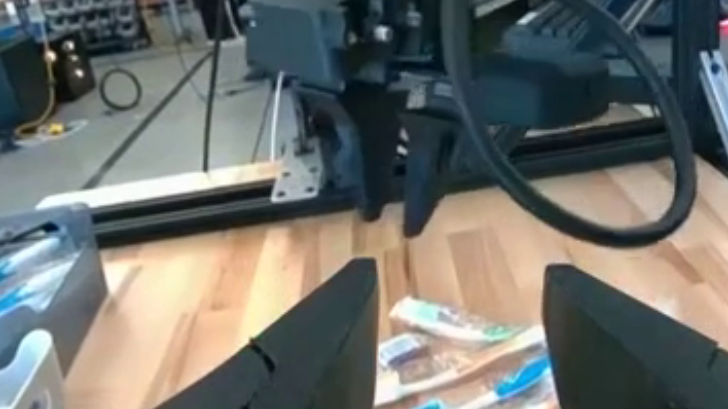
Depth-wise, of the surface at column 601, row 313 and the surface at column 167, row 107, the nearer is the surface at column 601, row 313.
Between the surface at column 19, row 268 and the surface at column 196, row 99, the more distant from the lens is the surface at column 196, row 99.
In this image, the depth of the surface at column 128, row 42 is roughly 5.1 m.
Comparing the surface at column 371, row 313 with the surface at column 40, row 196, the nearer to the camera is the surface at column 371, row 313.
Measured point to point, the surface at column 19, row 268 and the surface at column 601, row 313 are 0.6 m apart.
